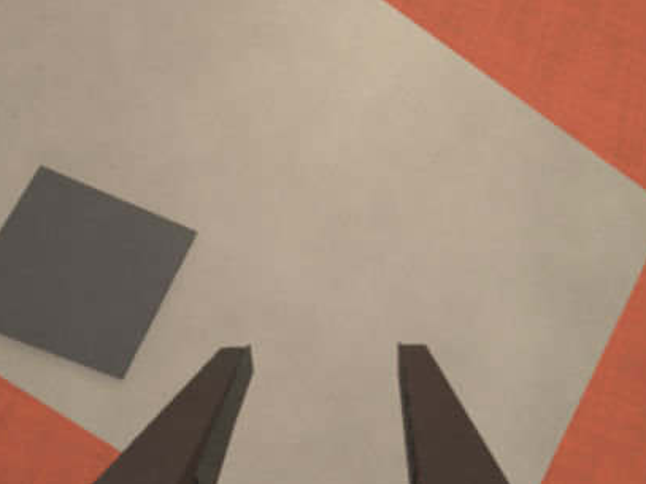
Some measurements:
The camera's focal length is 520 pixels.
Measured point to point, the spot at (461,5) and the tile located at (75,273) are 10.1 inches apart.
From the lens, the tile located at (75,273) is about 9.5 inches away.
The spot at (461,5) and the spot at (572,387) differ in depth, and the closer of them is the spot at (572,387).
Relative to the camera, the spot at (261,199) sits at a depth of 10.4 inches.
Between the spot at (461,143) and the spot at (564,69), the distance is 3.5 inches.
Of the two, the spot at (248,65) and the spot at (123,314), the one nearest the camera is the spot at (123,314).
